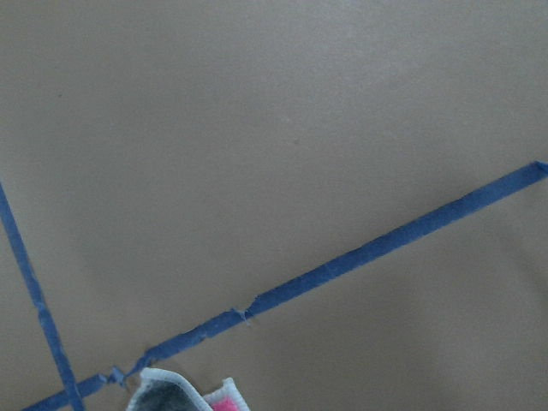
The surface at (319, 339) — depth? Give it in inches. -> 8.9 in
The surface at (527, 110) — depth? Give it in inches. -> 8.2 in
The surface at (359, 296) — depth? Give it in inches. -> 8.8 in
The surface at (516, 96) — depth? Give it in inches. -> 8.3 in
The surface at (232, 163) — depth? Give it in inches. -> 9.7 in
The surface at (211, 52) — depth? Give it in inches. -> 10.0 in
